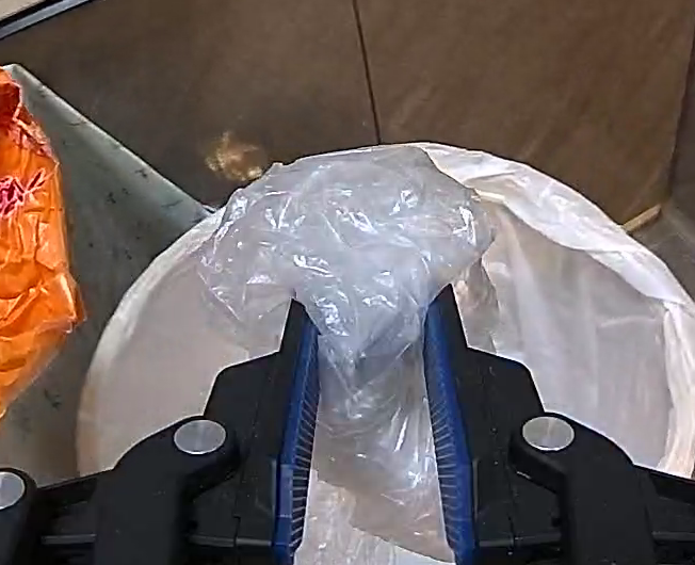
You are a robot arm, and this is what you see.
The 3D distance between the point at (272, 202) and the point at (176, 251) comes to 0.191 m.
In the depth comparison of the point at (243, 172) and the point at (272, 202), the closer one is the point at (272, 202).
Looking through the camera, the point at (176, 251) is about 0.310 m away.
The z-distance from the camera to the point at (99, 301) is 0.415 m.
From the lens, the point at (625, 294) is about 0.271 m away.
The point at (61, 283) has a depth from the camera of 0.131 m.
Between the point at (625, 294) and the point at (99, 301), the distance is 0.316 m.
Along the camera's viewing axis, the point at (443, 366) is 0.100 m out.
